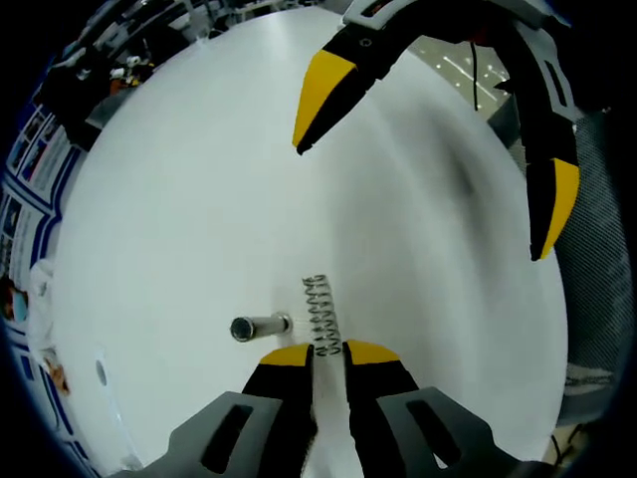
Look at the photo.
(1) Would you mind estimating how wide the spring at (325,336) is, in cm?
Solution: About 1.6 cm.
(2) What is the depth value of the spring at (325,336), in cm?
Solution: 12.7 cm, roughly.
